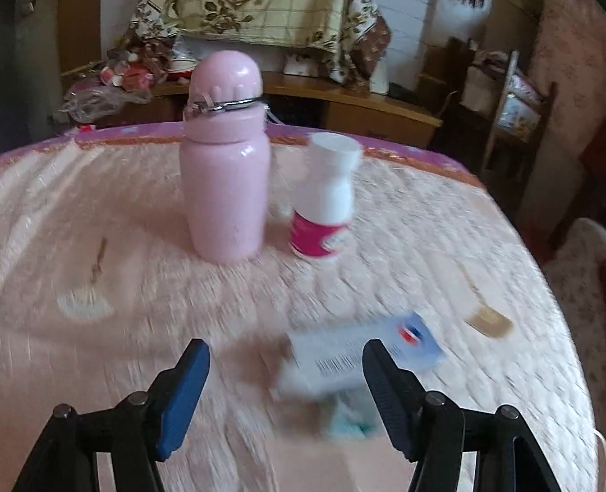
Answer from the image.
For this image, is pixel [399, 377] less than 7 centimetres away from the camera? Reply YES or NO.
NO.

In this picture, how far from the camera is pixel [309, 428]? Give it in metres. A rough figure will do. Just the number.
0.15

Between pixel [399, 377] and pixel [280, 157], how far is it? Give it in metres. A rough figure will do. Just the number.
0.36

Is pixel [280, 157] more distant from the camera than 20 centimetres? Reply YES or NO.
YES.

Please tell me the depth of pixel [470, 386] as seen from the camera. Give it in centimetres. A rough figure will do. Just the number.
18

